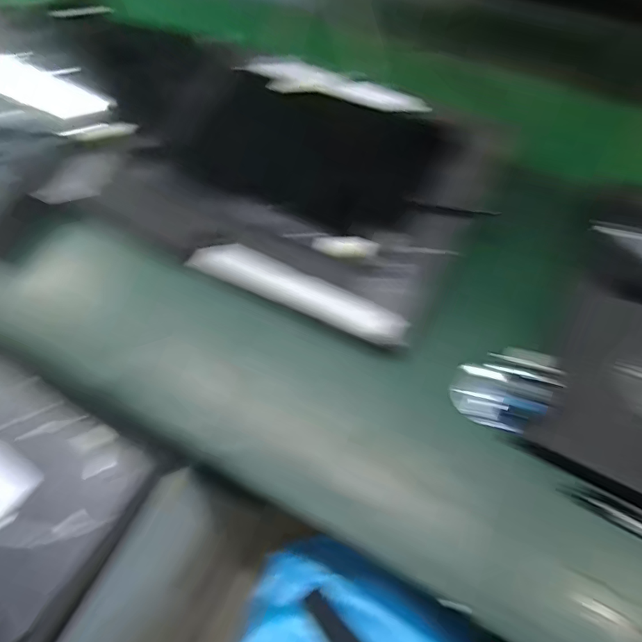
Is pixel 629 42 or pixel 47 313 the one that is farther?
pixel 629 42

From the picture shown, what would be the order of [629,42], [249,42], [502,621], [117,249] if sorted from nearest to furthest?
[502,621] → [117,249] → [249,42] → [629,42]

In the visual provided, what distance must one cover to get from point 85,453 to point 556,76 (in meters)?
0.831

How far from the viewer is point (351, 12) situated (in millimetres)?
701

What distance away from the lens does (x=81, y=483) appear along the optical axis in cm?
46.5

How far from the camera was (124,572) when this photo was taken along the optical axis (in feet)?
1.524

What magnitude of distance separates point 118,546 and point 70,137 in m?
0.400

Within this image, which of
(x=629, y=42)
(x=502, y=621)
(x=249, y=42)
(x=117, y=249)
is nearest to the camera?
(x=502, y=621)

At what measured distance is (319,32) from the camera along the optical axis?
0.475 meters

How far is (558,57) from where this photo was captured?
2.366 feet

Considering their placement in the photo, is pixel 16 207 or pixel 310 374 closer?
pixel 310 374

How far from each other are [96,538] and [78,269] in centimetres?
25.5

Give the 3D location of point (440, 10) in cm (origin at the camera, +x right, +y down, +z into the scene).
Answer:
(18.2, -47.3, 71.9)

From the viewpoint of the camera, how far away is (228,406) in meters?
0.388

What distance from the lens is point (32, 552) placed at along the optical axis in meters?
0.443

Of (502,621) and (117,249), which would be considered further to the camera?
(117,249)

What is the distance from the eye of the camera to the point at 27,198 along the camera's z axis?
1.478 feet

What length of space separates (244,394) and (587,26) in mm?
733

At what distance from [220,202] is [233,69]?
16.7cm

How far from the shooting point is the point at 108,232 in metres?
0.447

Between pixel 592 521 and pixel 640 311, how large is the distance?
22.6 cm

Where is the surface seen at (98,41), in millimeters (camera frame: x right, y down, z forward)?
(-264, -331, 560)

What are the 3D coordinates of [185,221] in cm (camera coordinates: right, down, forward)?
(-12.2, -9.0, 42.7)
